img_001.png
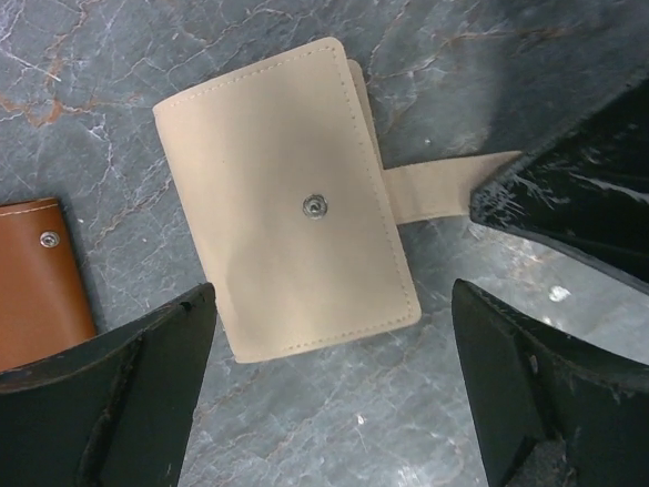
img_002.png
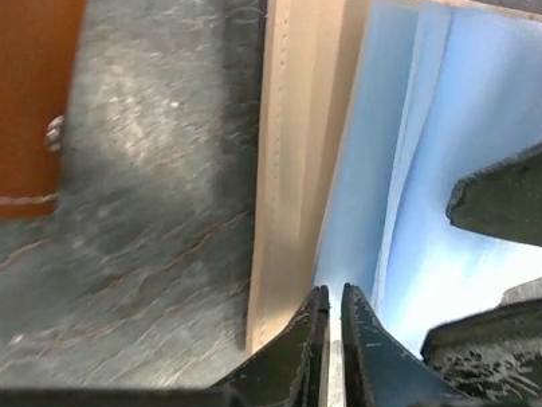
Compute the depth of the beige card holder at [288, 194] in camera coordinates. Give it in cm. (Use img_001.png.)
15.5cm
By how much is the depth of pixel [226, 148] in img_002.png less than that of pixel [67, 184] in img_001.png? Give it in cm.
5.4cm
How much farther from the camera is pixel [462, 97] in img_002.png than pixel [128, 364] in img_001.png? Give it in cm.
7.2cm
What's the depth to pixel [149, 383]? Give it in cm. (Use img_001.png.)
9.8cm
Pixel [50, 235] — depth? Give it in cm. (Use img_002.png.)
11.6cm
